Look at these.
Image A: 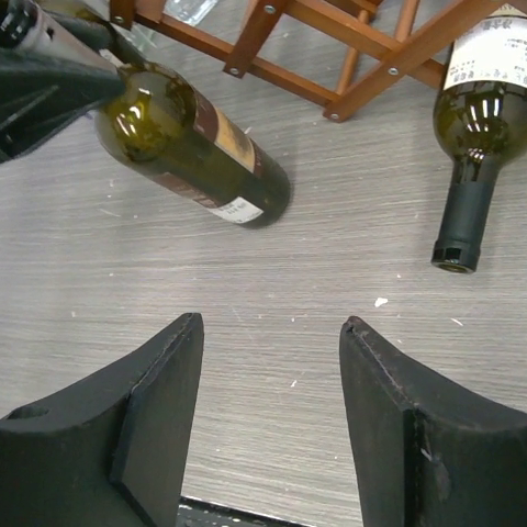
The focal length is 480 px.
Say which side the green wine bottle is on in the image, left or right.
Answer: left
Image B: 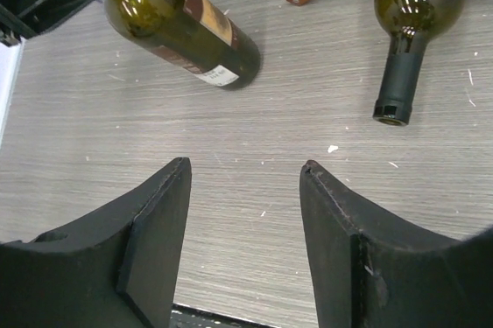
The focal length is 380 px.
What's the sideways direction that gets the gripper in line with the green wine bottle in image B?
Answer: left
